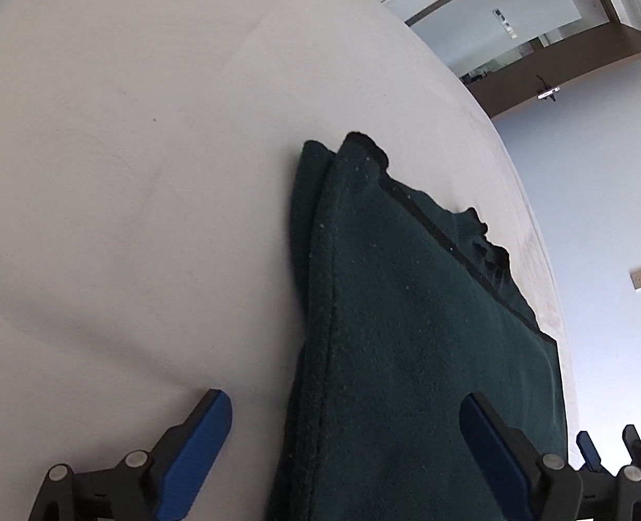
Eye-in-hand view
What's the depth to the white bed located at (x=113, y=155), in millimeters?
109mm
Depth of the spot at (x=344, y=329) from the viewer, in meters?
0.136m
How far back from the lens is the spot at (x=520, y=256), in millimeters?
486mm
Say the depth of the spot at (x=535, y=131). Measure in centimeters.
164.0cm
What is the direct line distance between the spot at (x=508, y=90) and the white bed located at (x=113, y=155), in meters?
2.442m
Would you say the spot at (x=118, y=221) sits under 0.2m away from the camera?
yes
